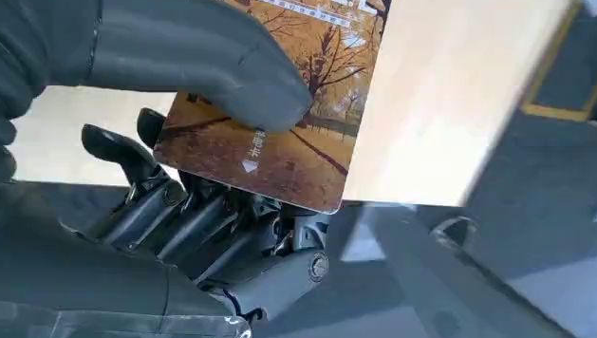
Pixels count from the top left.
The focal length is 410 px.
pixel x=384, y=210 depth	1589 mm.
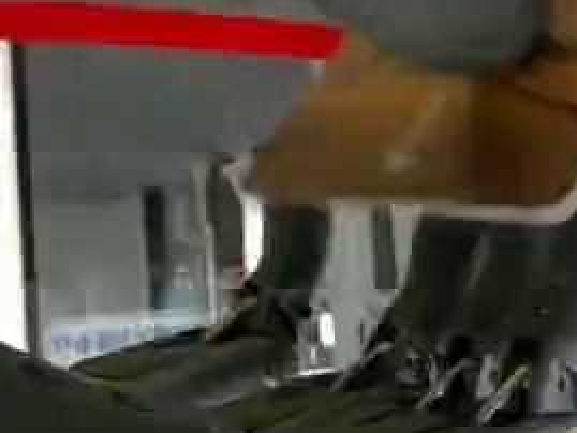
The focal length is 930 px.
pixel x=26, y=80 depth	3349 mm.
